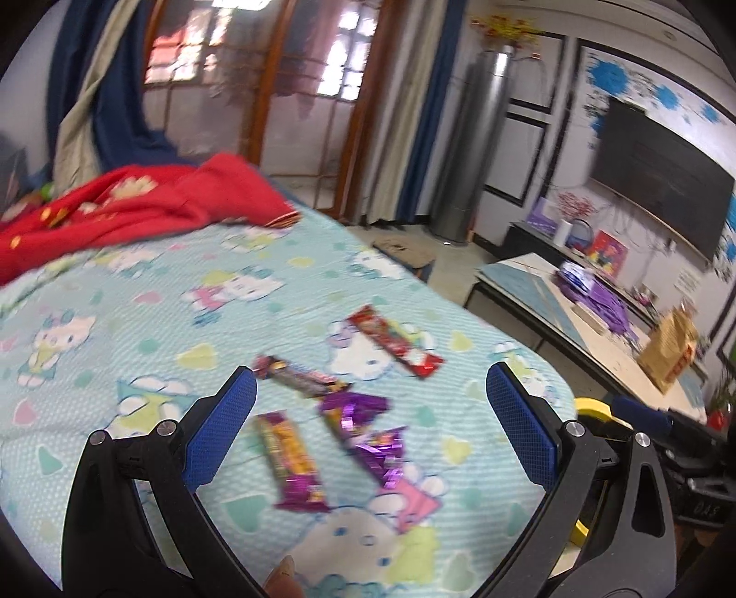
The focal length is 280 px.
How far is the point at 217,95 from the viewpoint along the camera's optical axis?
1174 millimetres

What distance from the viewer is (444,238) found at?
236.1 cm

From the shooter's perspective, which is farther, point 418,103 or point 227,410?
point 418,103

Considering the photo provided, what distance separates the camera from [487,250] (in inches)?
97.30

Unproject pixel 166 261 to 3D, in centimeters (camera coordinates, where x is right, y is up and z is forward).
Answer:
(-27.6, 4.4, 31.8)

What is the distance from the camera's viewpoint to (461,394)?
253mm

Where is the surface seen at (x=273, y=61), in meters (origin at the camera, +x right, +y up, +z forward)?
(-0.561, 1.380, 1.199)

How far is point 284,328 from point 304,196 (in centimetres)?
192.9

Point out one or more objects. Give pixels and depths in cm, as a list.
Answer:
- light blue bedsheet (138, 322): 22.1 cm

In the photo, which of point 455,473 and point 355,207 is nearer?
point 455,473

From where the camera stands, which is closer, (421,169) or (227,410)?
(227,410)

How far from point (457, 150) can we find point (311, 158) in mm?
1194

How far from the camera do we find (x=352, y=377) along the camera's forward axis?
0.810 feet

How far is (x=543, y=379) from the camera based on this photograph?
28.5cm

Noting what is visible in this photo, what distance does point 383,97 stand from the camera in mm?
1714

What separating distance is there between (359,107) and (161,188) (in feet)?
6.15

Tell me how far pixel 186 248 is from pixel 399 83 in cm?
199.4

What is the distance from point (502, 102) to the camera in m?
1.75
